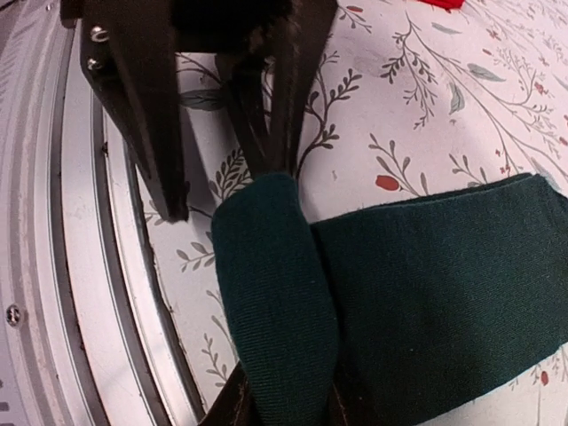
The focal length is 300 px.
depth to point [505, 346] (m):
0.095
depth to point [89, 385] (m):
0.091
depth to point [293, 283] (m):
0.079
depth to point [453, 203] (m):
0.117
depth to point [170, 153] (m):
0.079
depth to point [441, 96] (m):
0.143
